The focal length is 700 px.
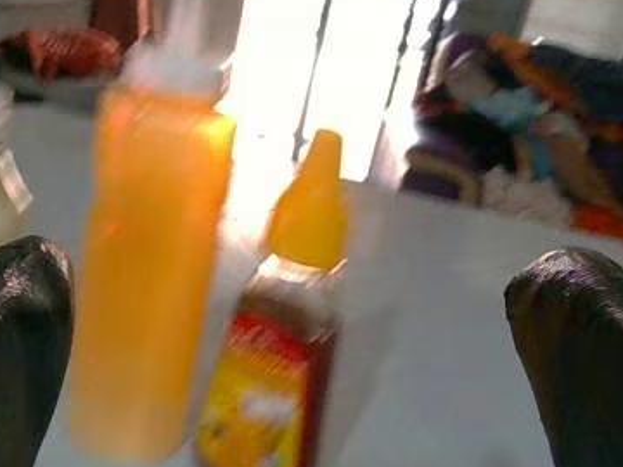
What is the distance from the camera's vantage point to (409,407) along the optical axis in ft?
1.264

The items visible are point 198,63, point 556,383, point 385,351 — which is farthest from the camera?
point 385,351

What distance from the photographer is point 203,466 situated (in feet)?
0.947

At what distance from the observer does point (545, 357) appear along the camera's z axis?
95 millimetres

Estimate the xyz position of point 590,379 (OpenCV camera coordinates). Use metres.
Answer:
(0.032, 0.017, 0.084)

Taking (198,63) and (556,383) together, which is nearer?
(556,383)

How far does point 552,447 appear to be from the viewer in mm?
96

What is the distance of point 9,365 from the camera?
7.2 centimetres

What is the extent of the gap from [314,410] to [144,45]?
147 millimetres

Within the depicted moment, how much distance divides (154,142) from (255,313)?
2.84 inches

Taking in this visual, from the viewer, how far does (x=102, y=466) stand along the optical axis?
0.288 metres

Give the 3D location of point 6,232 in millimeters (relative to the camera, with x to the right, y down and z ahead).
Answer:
(-121, 0, 266)

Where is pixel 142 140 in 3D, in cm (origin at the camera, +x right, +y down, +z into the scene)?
(-5.9, -3.2, 23.9)

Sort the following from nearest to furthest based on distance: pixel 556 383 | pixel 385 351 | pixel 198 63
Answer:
1. pixel 556 383
2. pixel 198 63
3. pixel 385 351

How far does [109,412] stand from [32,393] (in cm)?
20.7

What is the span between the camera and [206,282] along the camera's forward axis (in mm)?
268

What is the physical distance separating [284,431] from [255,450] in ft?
0.051

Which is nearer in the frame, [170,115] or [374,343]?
[170,115]

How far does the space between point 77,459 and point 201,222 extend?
4.84 inches

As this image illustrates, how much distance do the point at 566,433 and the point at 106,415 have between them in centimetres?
22.3

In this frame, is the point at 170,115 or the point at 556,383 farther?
the point at 170,115

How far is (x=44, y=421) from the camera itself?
0.085 meters

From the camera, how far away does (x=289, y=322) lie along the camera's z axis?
0.828 feet
